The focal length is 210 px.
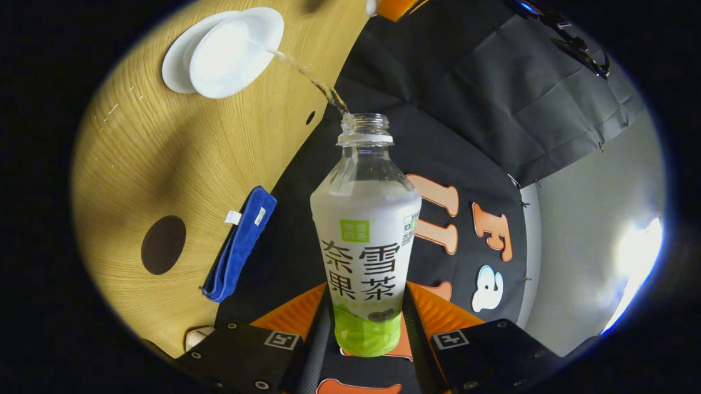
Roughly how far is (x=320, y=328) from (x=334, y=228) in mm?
64

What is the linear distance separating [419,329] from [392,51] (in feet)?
3.288

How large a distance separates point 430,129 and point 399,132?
149 mm

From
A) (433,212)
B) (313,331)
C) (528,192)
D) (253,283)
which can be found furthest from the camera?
(528,192)

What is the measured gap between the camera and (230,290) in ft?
1.168

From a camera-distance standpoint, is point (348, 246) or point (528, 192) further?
point (528, 192)

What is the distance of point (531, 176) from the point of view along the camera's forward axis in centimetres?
91.8

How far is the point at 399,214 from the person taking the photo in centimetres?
8.3

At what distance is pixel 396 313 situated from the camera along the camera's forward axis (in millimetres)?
110

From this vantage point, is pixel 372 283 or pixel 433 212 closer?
pixel 372 283

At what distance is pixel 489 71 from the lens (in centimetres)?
61.8

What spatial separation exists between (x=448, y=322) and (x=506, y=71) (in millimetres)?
1211

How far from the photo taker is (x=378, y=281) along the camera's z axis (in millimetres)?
95

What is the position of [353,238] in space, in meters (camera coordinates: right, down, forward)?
(0.001, 0.021, 0.086)

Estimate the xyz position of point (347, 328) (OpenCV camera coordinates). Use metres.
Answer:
(-0.004, 0.102, 0.110)

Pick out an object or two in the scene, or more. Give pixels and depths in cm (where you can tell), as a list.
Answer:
- dark round coaster (164, 245)
- bottle (365, 228): 8.3 cm
- teacup (232, 53)
- folded blue cloth (240, 245): 40.6 cm

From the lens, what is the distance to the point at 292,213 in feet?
1.894

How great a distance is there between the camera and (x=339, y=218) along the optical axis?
85mm
